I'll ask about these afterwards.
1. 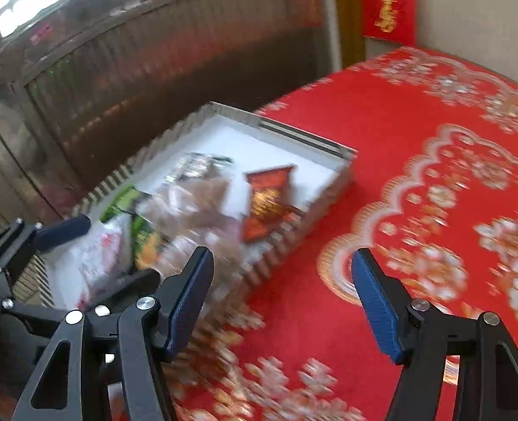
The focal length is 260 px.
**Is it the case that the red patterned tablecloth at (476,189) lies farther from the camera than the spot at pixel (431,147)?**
no

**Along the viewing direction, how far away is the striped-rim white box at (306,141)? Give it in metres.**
Estimated at 0.260 metres.

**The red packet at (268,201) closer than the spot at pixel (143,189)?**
yes

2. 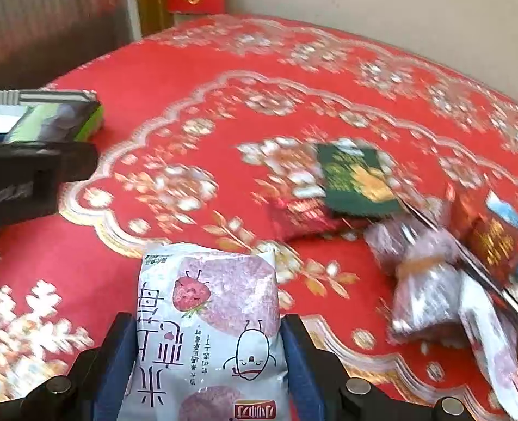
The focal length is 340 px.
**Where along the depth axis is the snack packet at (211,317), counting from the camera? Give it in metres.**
That's 0.107 metres.

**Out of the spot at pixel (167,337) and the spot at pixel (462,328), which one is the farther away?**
The spot at pixel (462,328) is further.

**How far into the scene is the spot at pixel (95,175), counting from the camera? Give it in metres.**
Around 0.241 metres.

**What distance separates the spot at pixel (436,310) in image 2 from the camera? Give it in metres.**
Somewhere near 0.140 metres.

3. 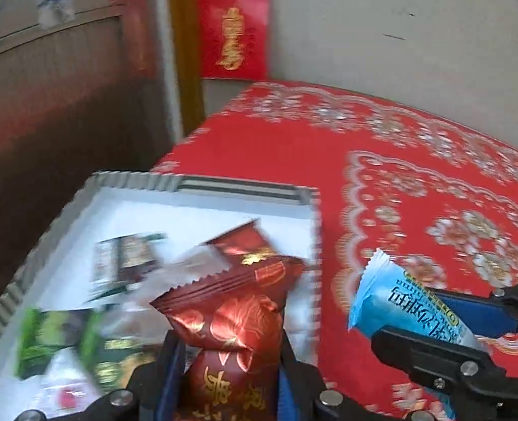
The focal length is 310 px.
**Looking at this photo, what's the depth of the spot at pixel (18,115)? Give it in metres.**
Estimated at 0.340 metres.

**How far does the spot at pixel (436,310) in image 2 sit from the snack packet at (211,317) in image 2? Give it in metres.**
Around 0.108 metres.

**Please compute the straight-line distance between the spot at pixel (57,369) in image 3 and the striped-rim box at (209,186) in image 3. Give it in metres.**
My estimate is 0.205 metres.

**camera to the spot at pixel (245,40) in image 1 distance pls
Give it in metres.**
That's 0.496 metres.

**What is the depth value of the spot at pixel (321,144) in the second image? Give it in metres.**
About 0.282 metres from the camera.

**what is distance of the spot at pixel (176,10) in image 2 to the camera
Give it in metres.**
About 0.699 metres.

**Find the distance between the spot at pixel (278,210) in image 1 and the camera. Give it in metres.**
That's 0.212 metres.

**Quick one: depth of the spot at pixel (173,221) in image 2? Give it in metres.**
It's about 0.212 metres away.

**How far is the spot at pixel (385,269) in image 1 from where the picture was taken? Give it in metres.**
The camera is 0.185 metres from the spot at pixel (385,269) in image 1.

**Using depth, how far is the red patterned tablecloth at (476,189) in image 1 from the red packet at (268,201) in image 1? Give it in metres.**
Estimated: 0.215 metres.

